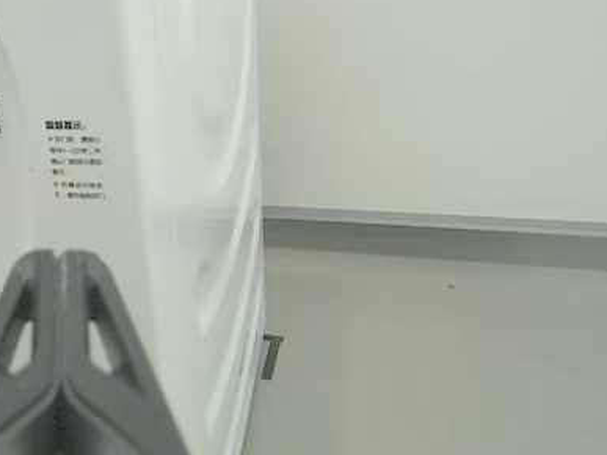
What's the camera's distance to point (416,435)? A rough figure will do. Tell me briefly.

Point (416,435) sits about 78cm away.

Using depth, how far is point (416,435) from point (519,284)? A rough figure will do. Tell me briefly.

The distance is about 29cm.

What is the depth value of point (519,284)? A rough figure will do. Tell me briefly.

Approximately 101cm.

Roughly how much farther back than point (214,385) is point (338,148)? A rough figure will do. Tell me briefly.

It's 38cm farther away.

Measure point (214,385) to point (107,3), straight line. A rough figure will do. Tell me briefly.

My estimate is 32cm.

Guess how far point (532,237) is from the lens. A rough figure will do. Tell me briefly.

Around 111cm.

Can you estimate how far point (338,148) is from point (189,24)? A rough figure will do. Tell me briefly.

About 52cm.

